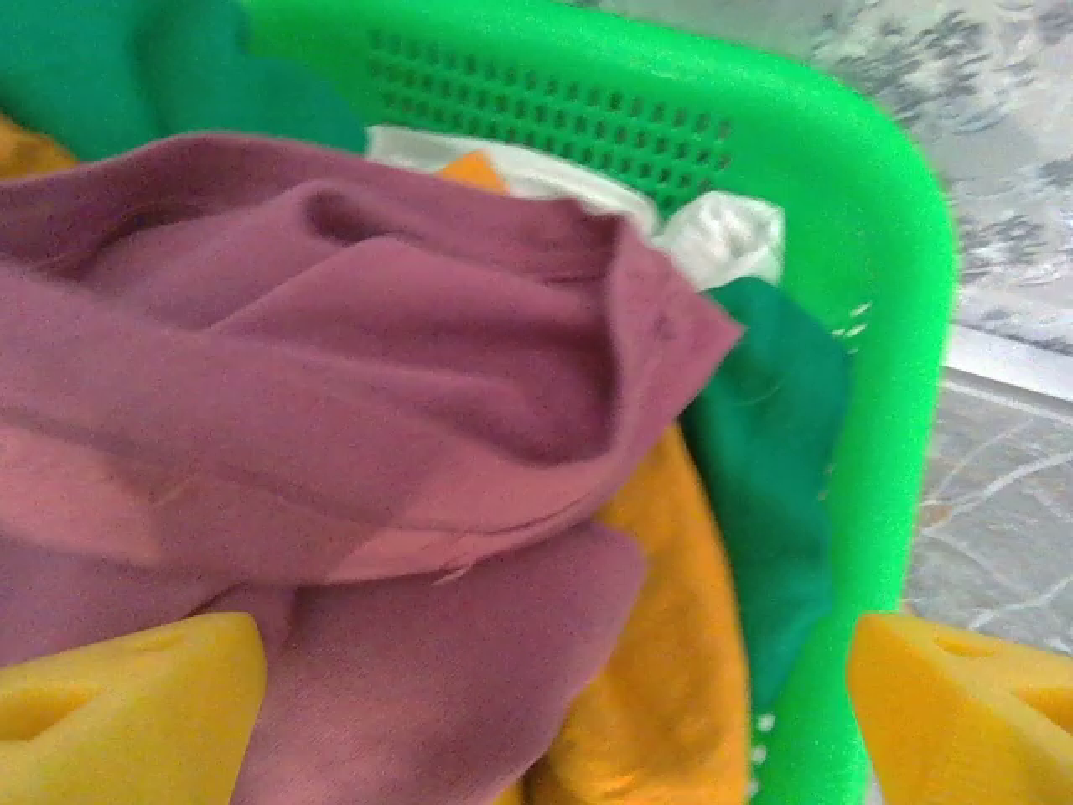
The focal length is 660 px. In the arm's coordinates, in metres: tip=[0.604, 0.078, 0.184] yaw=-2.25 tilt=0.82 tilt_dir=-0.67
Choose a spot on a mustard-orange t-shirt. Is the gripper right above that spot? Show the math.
Mustard-orange t-shirt: pixel (673, 654)
Where the gripper would land: (555, 652)
Offset right in the image: about 0.025 m
Offset up in the image: about -0.001 m
Image right, in the arm's axes = (cos(yaw), sin(yaw)) = (cos(-2.25), sin(-2.25)) = (-0.628, -0.778)
Image up, in the arm's axes = (-sin(yaw), cos(yaw)) = (0.778, -0.628)
Move = offset right * image right + offset up * image up = 0.025 * (-0.628, -0.778) + (-0.001) * (0.778, -0.628) = (-0.016, -0.019) m
New position = tip + move = (0.604, 0.078) + (-0.016, -0.019) = (0.588, 0.059) m
Length of the move = sqrt((-0.016)^2 + (-0.019)^2) = 0.025 m
Lined up (within 0.02 m)? 0.025 >= 0.02, so no
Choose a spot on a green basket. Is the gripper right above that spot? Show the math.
Green basket: pixel (879, 336)
Where the gripper would land: (555, 652)
Offset right in the image: about 0.086 m
Offset up in the image: about 0.078 m
Image right, in the arm's axes = (cos(yaw), sin(yaw)) = (cos(-2.25), sin(-2.25)) = (-0.628, -0.778)
Image up, in the arm's axes = (-sin(yaw), cos(yaw)) = (0.778, -0.628)
Move = offset right * image right + offset up * image up = 0.086 * (-0.628, -0.778) + 0.078 * (0.778, -0.628) = (0.007, -0.116) m
New position = tip + move = (0.604, 0.078) + (0.007, -0.116) = (0.611, -0.038) m
Length of the move = sqrt(0.007^2 + (-0.116)^2) = 0.116 m
Lined up (within 0.02 m)? 0.116 >= 0.02, so no
